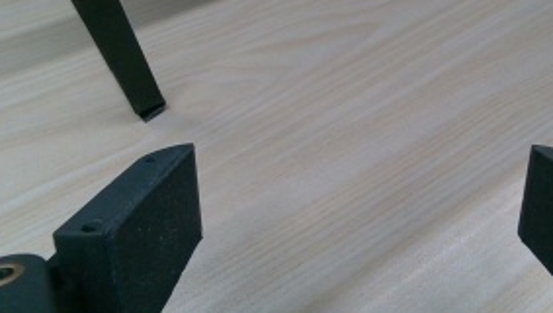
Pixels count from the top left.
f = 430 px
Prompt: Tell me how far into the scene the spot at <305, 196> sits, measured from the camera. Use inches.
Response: Roughly 7.9 in

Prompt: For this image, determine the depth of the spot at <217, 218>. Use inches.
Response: Roughly 7.8 in

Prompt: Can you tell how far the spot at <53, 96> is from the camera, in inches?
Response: Roughly 10.8 in

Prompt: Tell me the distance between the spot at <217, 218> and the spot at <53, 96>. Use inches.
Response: Roughly 5.8 in

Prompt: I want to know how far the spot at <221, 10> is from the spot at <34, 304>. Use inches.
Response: Roughly 11.6 in

